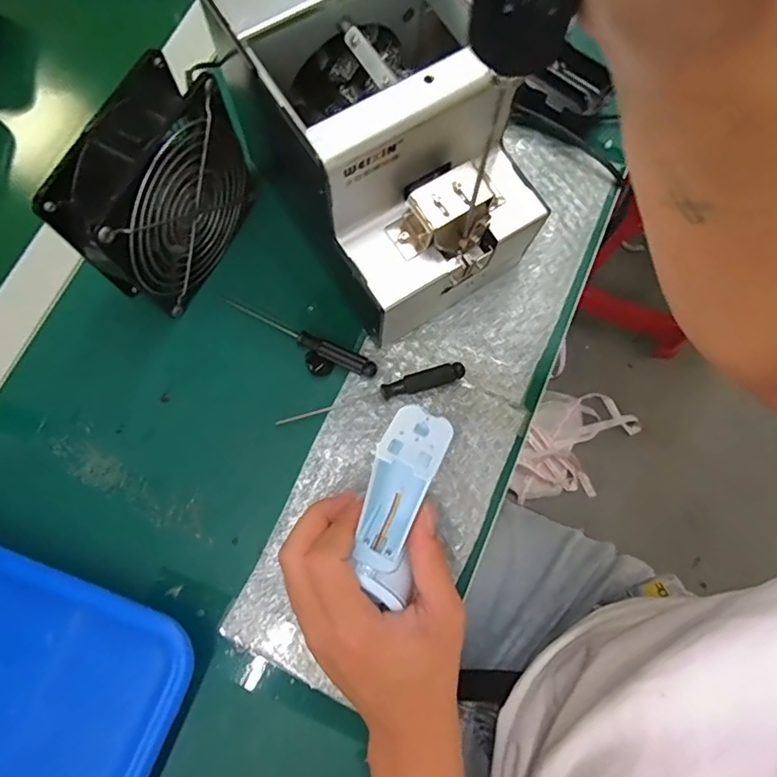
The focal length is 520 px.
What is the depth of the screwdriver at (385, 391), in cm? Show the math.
Opposite edges: (275, 423), (465, 368)
Real span parallel to the image plane ≈ 13.7 cm
Span in the image = sqrt((465 - 275)^2 + (423 - 368)^2) = 198 px
Depth = focal length * real span / span in the image = 520 * 13.7 / 198 = 36.0 cm
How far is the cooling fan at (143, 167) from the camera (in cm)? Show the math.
Opposite edges: (214, 79), (81, 257)
Real span parallel to the image plane ≈ 14.2 cm
Span in the image = sqrt((214 - 81)^2 + (257 - 79)^2) = 222 px
Depth = focal length * real span / span in the image = 520 * 14.2 / 222 = 33.3 cm
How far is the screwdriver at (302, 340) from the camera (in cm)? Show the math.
Opposite edges: (231, 305), (378, 370)
Real span parallel to the image plane ≈ 11.5 cm
Span in the image = sqrt((378 - 231)^2 + (370 - 305)^2) = 161 px
Depth = focal length * real span / span in the image = 520 * 11.5 / 161 = 37.1 cm
